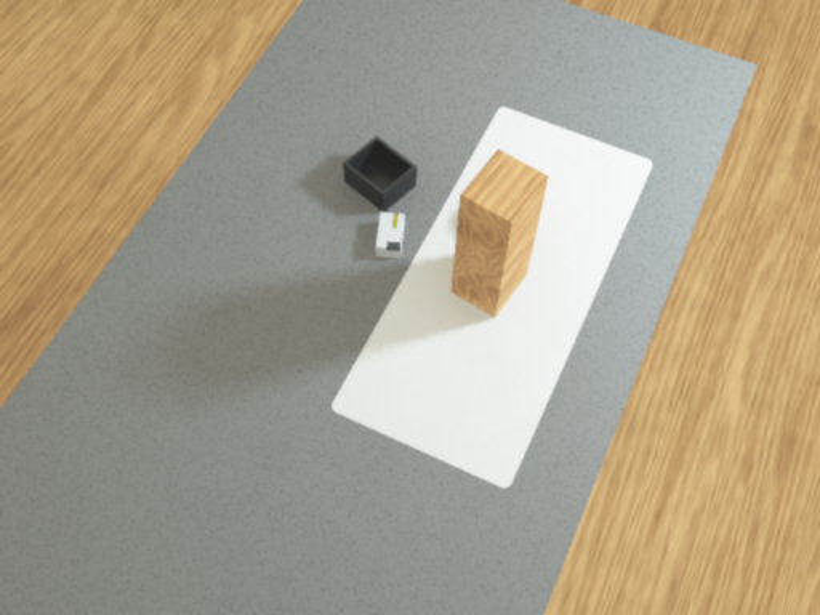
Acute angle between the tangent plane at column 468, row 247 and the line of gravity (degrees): 0 deg
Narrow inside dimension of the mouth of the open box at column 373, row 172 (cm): 5.2 centimeters
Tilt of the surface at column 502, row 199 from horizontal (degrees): 0 deg
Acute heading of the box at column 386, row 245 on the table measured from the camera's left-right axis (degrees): 85 deg
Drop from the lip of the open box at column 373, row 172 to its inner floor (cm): 3.5 centimeters
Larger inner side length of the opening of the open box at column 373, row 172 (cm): 6.2 centimeters
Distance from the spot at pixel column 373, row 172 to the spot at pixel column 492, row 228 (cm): 28.8 centimeters
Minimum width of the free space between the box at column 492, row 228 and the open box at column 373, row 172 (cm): 12.6 centimeters
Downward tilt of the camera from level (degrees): 60 deg
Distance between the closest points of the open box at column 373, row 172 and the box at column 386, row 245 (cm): 1.3 centimeters
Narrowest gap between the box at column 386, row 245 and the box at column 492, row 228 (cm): 7.6 centimeters
